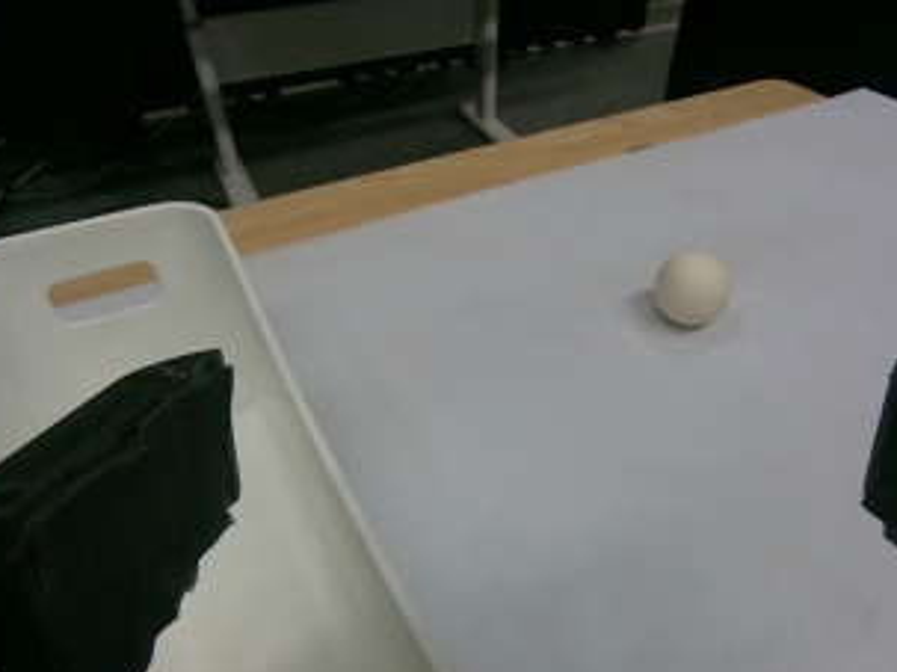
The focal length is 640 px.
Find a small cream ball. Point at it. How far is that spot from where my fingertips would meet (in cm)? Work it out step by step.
Where the fingertips would meet: at (550, 393), depth: about 11.2 cm
Small cream ball: at (694, 285), depth: about 32.9 cm
Ahead = object depth - fingertip depth = 32.9 - 11.2 = 21.7 cm
Right of the fingertips: about 9.5 cm
Down from the fingertips: about -4.2 cm
Total distance = sqrt(ahead^2 + right^2 + down^2) = sqrt(21.7^2 + 9.5^2 + (-4.2)^2) = 24.1 cm
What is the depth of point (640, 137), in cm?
57.0
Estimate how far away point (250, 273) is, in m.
0.38
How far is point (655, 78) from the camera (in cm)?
225.5
